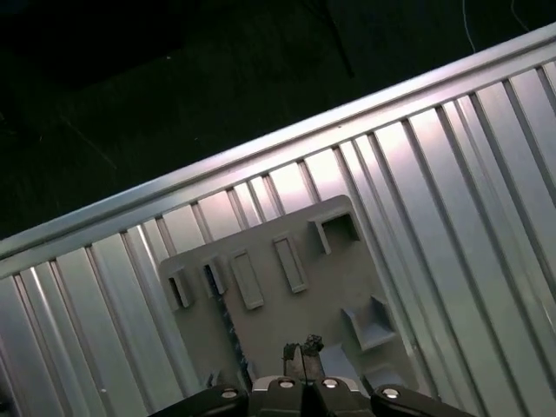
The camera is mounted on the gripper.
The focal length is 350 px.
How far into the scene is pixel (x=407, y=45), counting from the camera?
about 118.7 cm
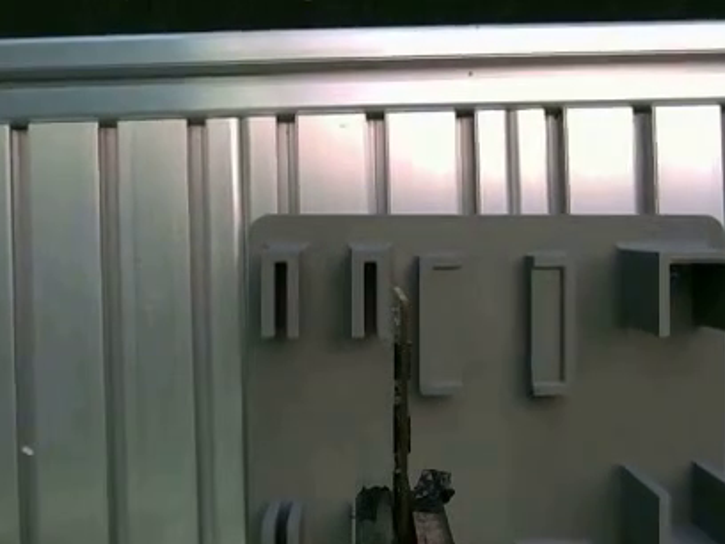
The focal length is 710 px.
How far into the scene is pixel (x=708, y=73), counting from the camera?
about 30.9 cm
